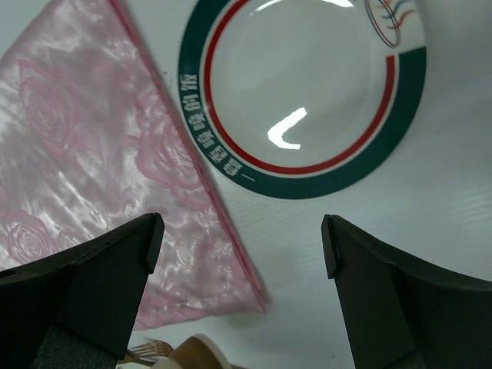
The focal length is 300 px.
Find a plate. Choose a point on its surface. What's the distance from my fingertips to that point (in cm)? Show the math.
Where the fingertips would meet: pixel (240, 221), depth ≈ 14.9 cm
Plate: pixel (301, 90), depth ≈ 25.3 cm
Forward = object depth − fingertip depth = 25.3 − 14.9 = 10.4 cm
Right of the fingertips ≈ 4.7 cm
Down from the fingertips ≈ -9.6 cm
Total distance = √(forward² + right² + down²) = √(10.4² + 4.7² + (-9.6)²) = 14.9 cm
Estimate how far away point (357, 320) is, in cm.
10.7
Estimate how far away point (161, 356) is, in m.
0.44
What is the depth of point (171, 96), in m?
0.30
